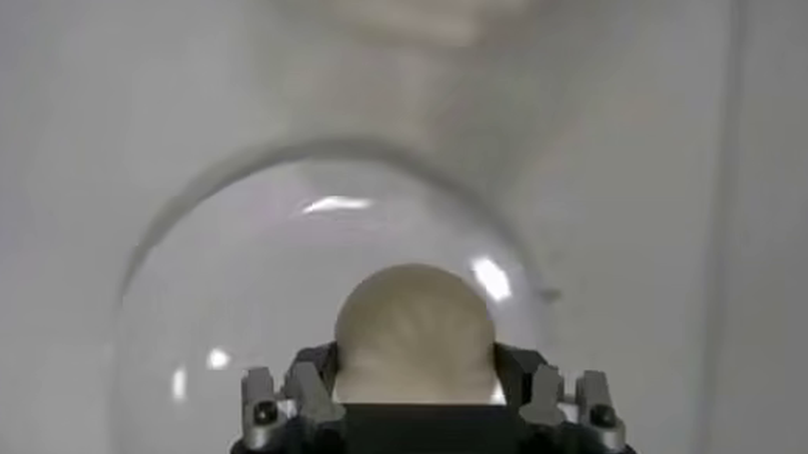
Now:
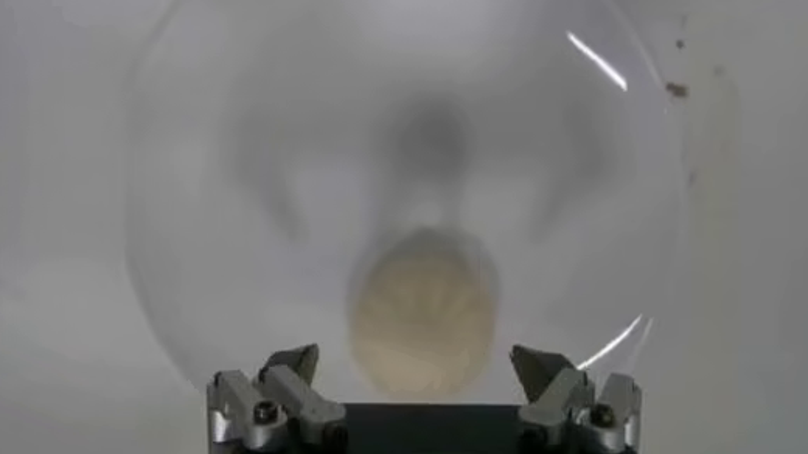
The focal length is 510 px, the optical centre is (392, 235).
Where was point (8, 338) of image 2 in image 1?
out of view
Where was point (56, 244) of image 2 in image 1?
[32, 405]
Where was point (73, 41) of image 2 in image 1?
[67, 249]
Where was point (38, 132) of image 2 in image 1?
[28, 317]
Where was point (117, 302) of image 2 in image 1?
[76, 453]
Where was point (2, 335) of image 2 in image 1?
out of view
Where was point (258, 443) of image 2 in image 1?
on the gripper
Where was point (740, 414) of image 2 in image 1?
out of view
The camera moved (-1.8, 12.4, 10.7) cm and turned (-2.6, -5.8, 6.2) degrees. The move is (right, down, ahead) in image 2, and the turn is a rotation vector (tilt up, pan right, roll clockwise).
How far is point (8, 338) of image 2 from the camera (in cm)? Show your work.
Same point in image 1: out of view, so can't triangulate
Depth by eye ~ 27.8 cm
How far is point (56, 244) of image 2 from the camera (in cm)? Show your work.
Same point in image 1: (32, 405)
Lens distortion: small
Without the rotation = (32, 405) rotated by (2.6, 5.8, -6.2) degrees = (126, 403)
Disparity in y = 403 - 244 = 159 px
Pixels from centre = 403 - 235 = 168 px
Depth = (focal length * move down - pixels from centre * move ahead) / disparity = (510 * 12.4 - 168 * 10.7) / 159 = (6324 - 1797.6) / 159 = 4526.4 / 159 = 28.5 cm
